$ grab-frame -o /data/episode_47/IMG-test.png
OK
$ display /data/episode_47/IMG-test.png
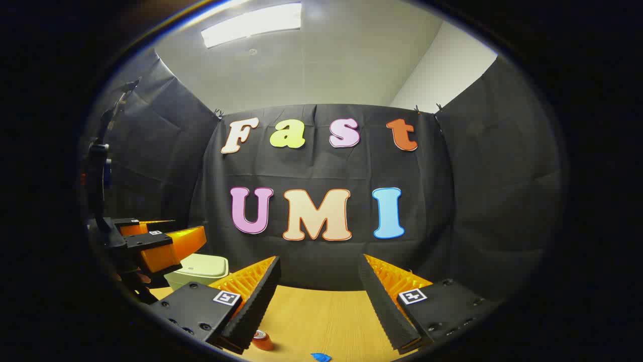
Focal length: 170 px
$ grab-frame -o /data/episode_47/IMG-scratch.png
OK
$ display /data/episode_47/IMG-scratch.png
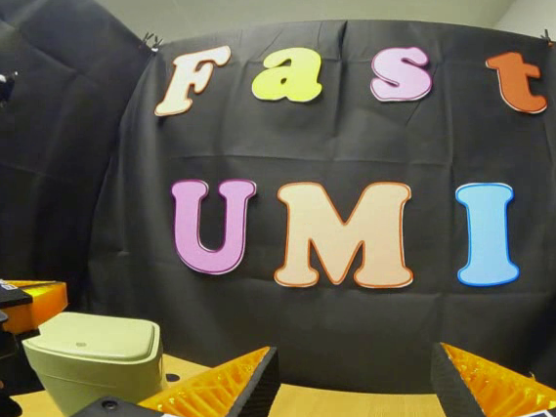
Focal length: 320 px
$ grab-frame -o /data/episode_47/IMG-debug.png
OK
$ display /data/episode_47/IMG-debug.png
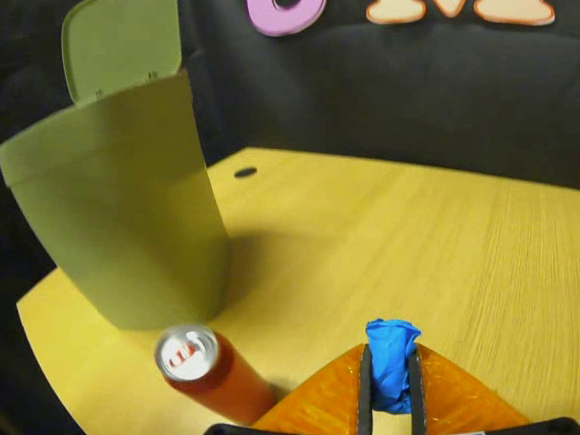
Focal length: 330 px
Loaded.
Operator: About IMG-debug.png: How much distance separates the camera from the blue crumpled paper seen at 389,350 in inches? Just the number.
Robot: 4.8
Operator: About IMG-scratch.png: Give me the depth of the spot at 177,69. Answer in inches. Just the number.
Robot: 44.4
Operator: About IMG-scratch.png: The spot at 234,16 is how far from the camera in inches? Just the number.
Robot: 80.1
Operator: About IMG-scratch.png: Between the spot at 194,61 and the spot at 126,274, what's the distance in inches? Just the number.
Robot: 35.7
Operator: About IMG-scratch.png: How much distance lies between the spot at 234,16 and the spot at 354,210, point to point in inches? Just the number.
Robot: 84.7
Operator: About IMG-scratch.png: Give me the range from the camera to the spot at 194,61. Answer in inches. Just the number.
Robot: 44.0
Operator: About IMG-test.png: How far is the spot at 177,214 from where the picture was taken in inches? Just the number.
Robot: 30.2
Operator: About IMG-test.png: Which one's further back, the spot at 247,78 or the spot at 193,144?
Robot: spot at 247,78
